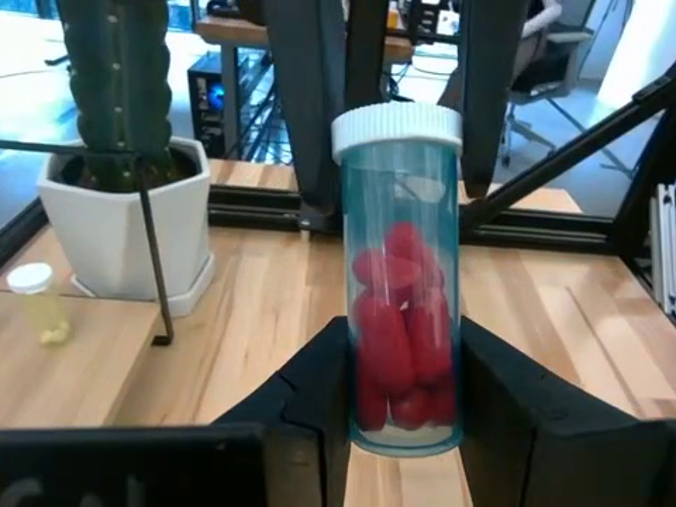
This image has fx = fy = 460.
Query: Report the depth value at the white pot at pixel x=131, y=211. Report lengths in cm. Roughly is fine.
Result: roughly 35 centimeters
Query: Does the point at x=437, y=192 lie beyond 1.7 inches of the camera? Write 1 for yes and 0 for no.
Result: 1
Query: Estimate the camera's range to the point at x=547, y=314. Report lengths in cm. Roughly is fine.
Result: roughly 48 centimeters
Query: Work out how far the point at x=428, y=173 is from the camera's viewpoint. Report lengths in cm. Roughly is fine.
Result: roughly 8 centimeters
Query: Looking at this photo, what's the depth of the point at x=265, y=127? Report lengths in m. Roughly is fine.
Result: roughly 2.34 meters
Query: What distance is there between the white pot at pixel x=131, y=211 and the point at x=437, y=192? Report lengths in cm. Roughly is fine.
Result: roughly 32 centimeters
